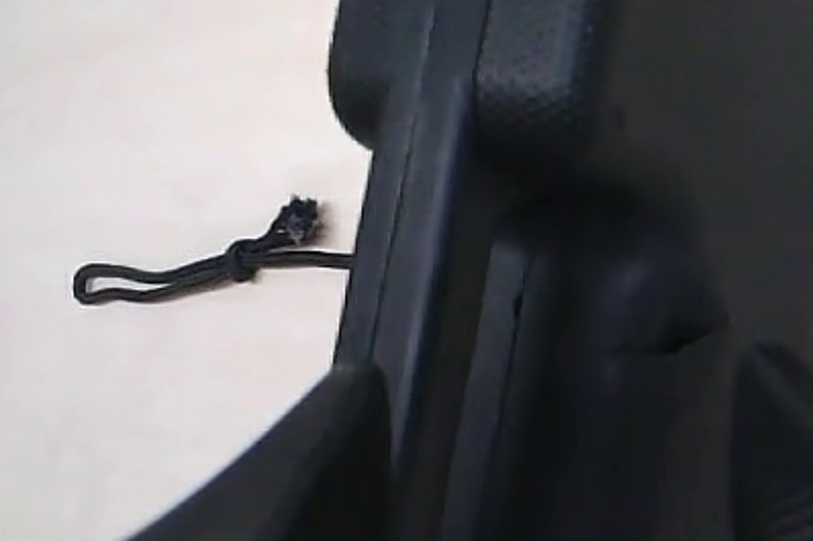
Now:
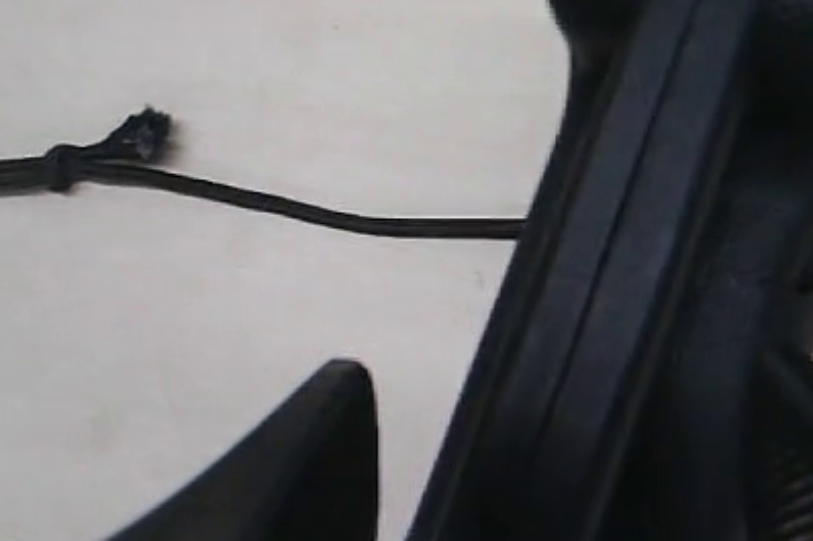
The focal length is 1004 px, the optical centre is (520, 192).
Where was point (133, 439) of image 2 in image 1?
hidden
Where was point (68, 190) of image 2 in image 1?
[253, 279]
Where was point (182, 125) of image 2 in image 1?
[328, 206]
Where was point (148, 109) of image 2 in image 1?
[294, 198]
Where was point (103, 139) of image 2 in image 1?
[267, 231]
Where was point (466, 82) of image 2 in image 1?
hidden
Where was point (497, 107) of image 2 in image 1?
hidden
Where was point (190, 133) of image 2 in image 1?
[336, 212]
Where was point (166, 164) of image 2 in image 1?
[319, 244]
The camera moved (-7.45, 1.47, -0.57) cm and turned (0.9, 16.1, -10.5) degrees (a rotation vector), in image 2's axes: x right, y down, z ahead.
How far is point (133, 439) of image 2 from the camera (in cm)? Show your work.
In image 1: hidden, so can't triangulate
Depth ≈ 41.2 cm
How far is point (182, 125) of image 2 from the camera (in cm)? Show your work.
In image 1: (328, 206)
Lens distortion: small
With the camera's turn undone = (328, 206) rotated by (-0.9, -16.1, 10.5) degrees = (11, 158)
Parallax in x = 11 - 182 = -171 px
Pixels from centre = 11 - 520 = -509 px
Depth = (focal length × move right - pixels from centre × move ahead) / parallax = (1004 × (-7.45) - (-509) × (-0.57)) / (-171) = (-7479.8 - 290.13) / (-171) = -7769.93 / (-171) = 45.4 cm
